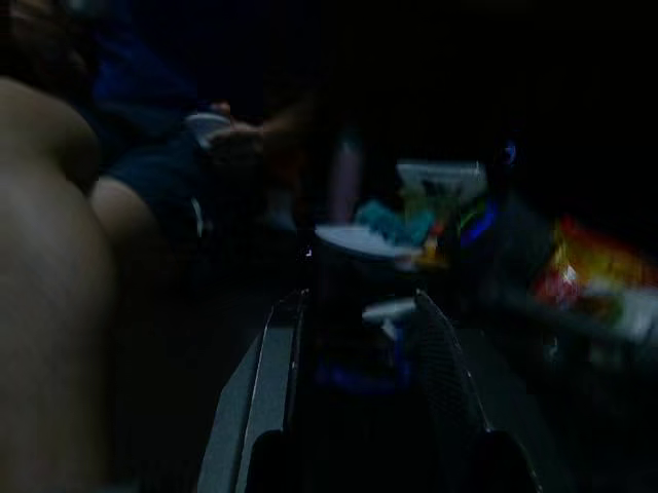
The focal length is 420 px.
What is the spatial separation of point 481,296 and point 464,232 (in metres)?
0.164

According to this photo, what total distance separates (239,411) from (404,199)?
96.5 cm

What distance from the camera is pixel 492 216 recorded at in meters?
0.599

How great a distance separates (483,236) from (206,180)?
419 millimetres

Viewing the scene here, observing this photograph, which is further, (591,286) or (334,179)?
(334,179)

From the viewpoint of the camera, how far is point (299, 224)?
37.36 inches

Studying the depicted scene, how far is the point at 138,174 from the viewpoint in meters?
0.556

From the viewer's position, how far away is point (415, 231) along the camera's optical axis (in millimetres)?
901

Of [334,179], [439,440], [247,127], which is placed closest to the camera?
[439,440]

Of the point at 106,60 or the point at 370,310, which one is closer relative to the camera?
the point at 370,310

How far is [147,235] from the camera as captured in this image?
20.51 inches

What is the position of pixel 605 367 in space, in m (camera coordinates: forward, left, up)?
(0.387, -0.254, -0.117)

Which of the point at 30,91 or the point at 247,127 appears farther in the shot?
the point at 247,127

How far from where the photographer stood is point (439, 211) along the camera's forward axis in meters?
0.922

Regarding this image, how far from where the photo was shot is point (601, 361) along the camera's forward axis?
39.1 centimetres

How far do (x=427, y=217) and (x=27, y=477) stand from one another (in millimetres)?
795

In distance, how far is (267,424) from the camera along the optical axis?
6.8 centimetres

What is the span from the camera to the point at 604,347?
15.45 inches

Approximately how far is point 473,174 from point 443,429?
0.822m

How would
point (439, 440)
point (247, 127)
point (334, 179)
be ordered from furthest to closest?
point (334, 179) > point (247, 127) > point (439, 440)

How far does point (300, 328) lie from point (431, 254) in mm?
798

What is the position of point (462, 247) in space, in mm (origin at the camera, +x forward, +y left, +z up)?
(625, -197, -10)

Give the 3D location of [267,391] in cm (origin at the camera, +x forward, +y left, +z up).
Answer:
(7.4, 1.1, -2.7)
